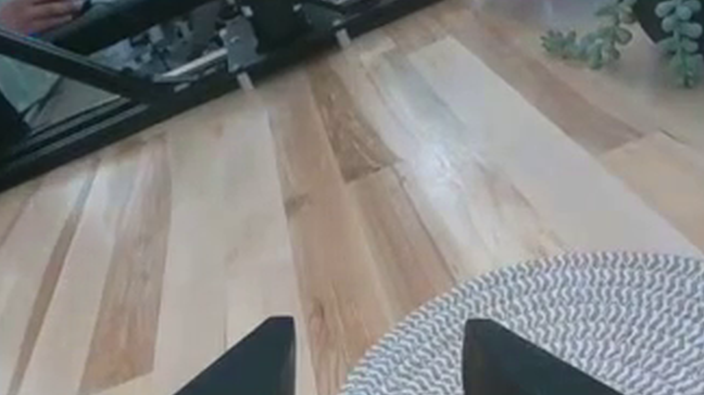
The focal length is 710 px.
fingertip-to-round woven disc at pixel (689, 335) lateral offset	right by 12.3 cm
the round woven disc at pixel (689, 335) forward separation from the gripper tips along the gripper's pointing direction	12.5 cm
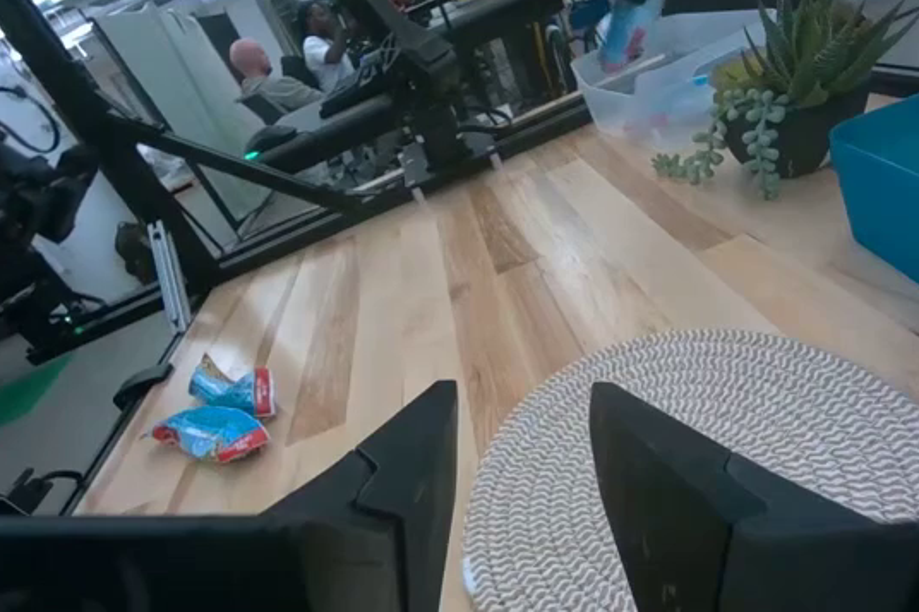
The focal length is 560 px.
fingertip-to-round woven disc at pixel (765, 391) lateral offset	right by 12.3 cm
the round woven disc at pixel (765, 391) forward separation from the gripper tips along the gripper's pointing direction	12.8 cm
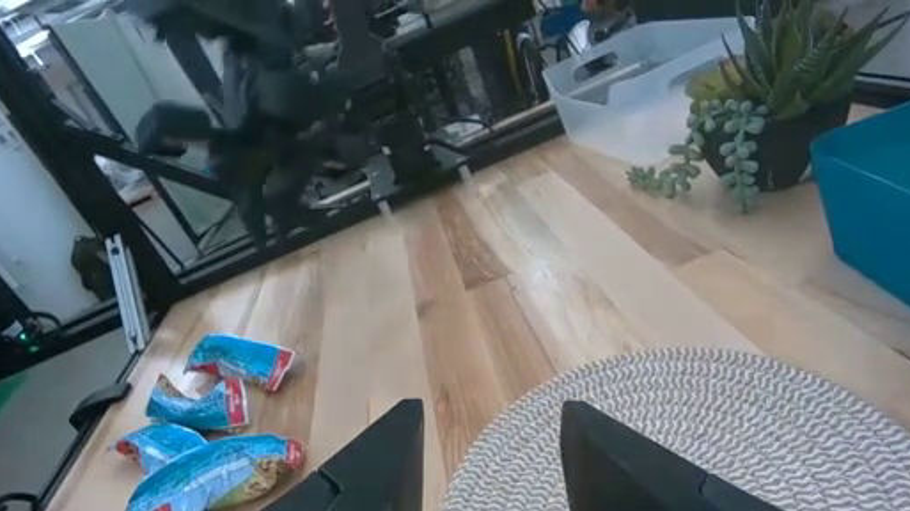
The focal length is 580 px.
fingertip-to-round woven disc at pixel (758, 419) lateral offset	right by 12.7 cm
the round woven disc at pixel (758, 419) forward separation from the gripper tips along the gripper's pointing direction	12.2 cm
